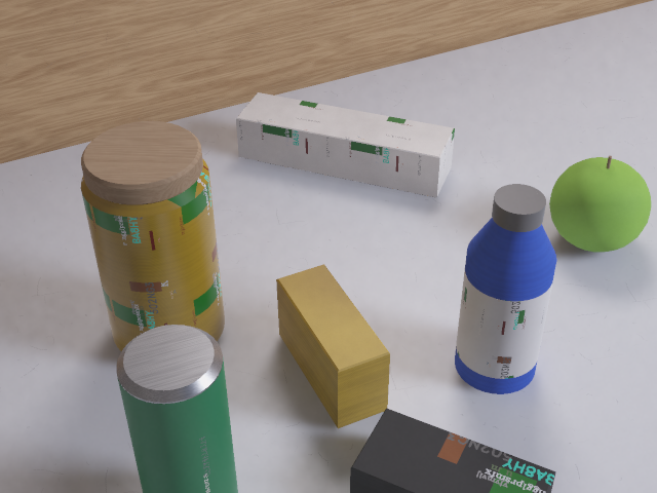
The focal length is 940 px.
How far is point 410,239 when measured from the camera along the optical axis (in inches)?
29.30

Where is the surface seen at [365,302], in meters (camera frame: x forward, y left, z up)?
(0.688, -0.027, -0.041)

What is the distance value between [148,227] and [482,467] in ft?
0.787

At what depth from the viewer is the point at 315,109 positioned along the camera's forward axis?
2.686 ft

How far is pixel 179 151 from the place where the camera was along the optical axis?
0.569m

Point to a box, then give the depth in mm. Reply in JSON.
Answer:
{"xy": [346, 144], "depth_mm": 785}

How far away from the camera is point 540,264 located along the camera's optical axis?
1.834 feet

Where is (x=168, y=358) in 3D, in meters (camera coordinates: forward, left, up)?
(0.461, 0.079, -0.056)

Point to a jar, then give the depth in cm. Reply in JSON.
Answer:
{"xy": [153, 229], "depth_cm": 55.9}

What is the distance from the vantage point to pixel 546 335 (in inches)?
26.04

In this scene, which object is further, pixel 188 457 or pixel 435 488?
pixel 435 488

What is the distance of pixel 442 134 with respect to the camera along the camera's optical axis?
0.786 meters

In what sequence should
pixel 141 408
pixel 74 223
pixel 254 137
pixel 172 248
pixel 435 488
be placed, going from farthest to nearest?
pixel 254 137, pixel 74 223, pixel 172 248, pixel 435 488, pixel 141 408

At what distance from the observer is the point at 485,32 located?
117.2cm

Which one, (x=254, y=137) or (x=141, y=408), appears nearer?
(x=141, y=408)

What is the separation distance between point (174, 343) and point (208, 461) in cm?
6.6

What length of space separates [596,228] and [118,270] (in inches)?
13.63

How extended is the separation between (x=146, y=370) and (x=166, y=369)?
0.033 feet

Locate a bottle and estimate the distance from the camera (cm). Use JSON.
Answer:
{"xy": [505, 294], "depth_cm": 56.4}

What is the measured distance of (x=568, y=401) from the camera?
2.018 feet

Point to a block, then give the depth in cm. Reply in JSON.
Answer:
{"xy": [333, 345], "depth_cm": 57.9}
